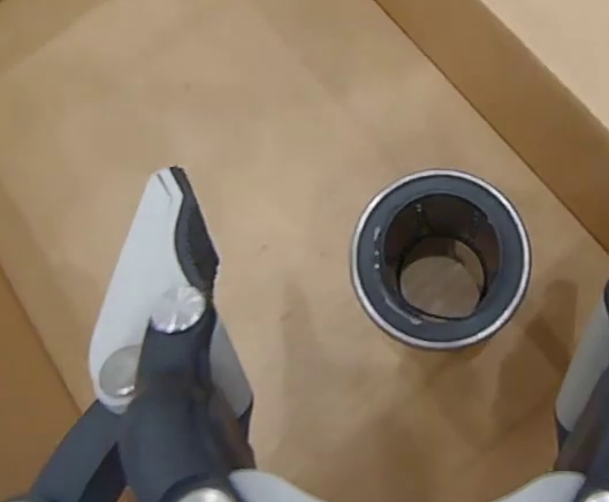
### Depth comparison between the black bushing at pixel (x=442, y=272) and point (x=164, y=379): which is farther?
The black bushing at pixel (x=442, y=272).

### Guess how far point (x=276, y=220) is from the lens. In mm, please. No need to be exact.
239 mm.

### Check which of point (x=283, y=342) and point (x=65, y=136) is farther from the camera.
Point (x=65, y=136).

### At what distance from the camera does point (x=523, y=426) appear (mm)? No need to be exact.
204 mm.

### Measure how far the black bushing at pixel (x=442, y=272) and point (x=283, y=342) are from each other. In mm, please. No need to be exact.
68 mm.

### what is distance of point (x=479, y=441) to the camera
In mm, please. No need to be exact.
208 mm.

